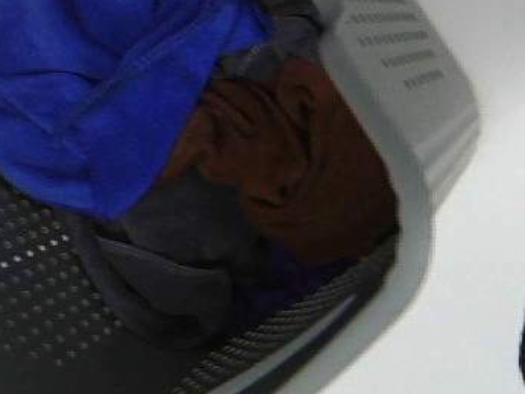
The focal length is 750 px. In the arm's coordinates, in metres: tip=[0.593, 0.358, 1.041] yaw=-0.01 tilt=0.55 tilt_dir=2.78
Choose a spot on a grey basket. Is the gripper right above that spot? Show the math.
Grey basket: pixel (402, 79)
Where the gripper would land: (420, 172)
Error right in the image ≈ -0.027 m
Error up in the image ≈ 0.018 m
Image right, in the arm's axes = (cos(yaw), sin(yaw)) = (cos(-0.01), sin(-0.01)) = (1.000, -0.010)
Image up, in the arm's axes = (-sin(yaw), cos(yaw)) = (0.010, 1.000)
Move = error right × image right + error up × image up = -0.027 × (1.000, -0.010) + 0.018 × (0.010, 1.000) = (-0.027, 0.018) m
New position = tip + move = (0.593, 0.358) + (-0.027, 0.018) = (0.566, 0.376) m
Distance to move = √((-0.027)² + 0.018²) = 0.032 m
Lined up (within 0.02 m)? 0.032 ≥ 0.02, so no
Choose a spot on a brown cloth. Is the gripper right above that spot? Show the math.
Brown cloth: pixel (282, 146)
Where the gripper would land: (420, 172)
Error right in the image ≈ -0.111 m
Error up in the image ≈ -0.032 m, ignoring height (the point only appears above the landing spot because of the viewpoint)
Image right, in the arm's axes = (cos(yaw), sin(yaw)) = (cos(-0.01), sin(-0.01)) = (1.000, -0.010)
Image up, in the arm's axes = (-sin(yaw), cos(yaw)) = (0.010, 1.000)
Move = error right × image right + error up × image up = -0.111 × (1.000, -0.010) + (-0.032) × (0.010, 1.000) = (-0.111, -0.031) m
New position = tip + move = (0.593, 0.358) + (-0.111, -0.031) = (0.482, 0.327) m
Distance to move = √((-0.111)² + (-0.031)²) = 0.115 m
Lined up (within 0.02 m)? 0.115 ≥ 0.02, so no
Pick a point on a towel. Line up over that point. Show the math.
Towel: pixel (52, 2)
Where the gripper would land: (420, 172)
Error right in the image ≈ -0.237 m
Error up in the image ≈ 0.041 m
Image right, in the arm's axes = (cos(yaw), sin(yaw)) = (cos(-0.01), sin(-0.01)) = (1.000, -0.010)
Image up, in the arm's axes = (-sin(yaw), cos(yaw)) = (0.010, 1.000)
Move = error right × image right + error up × image up = -0.237 × (1.000, -0.010) + 0.041 × (0.010, 1.000) = (-0.237, 0.043) m
New position = tip + move = (0.593, 0.358) + (-0.237, 0.043) = (0.356, 0.401) m
Distance to move = √((-0.237)² + 0.043²) = 0.241 m
Lined up before the move (within 0.02 m)? 0.241 ≥ 0.02, so no
